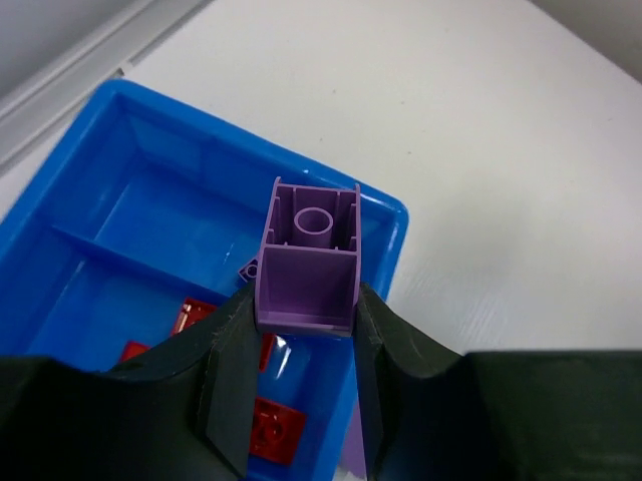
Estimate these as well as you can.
- Longest side of the purple lego at (308, 275) — how long? I need it in inches. Roughly is fine. Use a full sentence.
- In the real world, the longest dimension of the purple lego at (308, 275) is about 2 in.
- Does the purple lego at (308, 275) stretch wider than 2 in? Reply YES or NO.
- NO
- which is deeper the purple lego at (308, 275) or the red lego at (277, 425)
Use a full sentence.
- Of the purple lego at (308, 275) and the red lego at (277, 425), the more remote from the camera is the red lego.
